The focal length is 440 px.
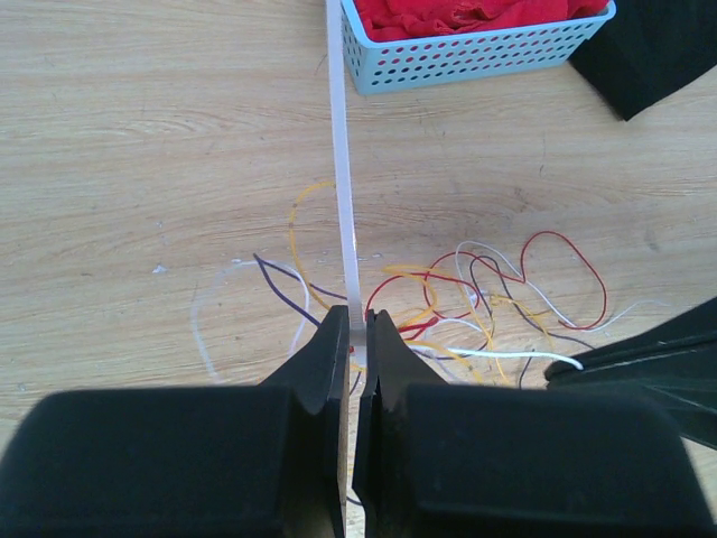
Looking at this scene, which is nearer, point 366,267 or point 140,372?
point 140,372

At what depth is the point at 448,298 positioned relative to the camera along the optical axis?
42.5 cm

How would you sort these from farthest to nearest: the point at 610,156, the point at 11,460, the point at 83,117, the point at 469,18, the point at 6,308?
the point at 610,156 → the point at 469,18 → the point at 83,117 → the point at 6,308 → the point at 11,460

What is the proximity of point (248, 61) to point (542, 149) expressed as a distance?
34.1 cm

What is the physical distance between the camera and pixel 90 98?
42.5 centimetres

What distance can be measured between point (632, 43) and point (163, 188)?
56.3cm

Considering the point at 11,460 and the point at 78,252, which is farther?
the point at 78,252

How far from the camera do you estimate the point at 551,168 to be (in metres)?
0.491

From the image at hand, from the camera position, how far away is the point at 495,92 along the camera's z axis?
20.09 inches

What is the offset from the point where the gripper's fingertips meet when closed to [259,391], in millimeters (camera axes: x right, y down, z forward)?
(-2, -8, -115)

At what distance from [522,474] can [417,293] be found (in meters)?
0.394

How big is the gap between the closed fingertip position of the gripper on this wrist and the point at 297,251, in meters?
0.272

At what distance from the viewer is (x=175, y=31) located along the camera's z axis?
463 mm

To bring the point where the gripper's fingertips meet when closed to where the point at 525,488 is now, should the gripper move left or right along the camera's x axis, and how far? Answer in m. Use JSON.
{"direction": "right", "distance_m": 0.018}

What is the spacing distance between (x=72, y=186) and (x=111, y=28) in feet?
0.601

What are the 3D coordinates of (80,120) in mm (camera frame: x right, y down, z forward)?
(-268, -143, 416)

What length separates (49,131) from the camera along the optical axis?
40.8 cm

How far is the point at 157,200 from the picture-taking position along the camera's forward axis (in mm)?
406

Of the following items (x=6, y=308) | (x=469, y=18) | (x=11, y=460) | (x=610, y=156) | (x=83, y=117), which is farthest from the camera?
(x=610, y=156)

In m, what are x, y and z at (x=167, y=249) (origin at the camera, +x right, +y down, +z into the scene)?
(-0.173, -0.019, 0.395)

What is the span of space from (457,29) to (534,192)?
188mm

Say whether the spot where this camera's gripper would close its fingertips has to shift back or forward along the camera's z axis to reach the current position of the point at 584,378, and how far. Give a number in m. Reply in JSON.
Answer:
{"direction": "forward", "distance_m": 0.038}

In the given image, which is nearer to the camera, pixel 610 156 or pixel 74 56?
pixel 74 56

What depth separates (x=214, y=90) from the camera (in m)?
0.450

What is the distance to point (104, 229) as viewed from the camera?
1.281 ft

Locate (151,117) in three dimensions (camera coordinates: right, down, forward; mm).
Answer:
(-205, -151, 430)

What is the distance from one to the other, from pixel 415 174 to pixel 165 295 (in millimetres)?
271
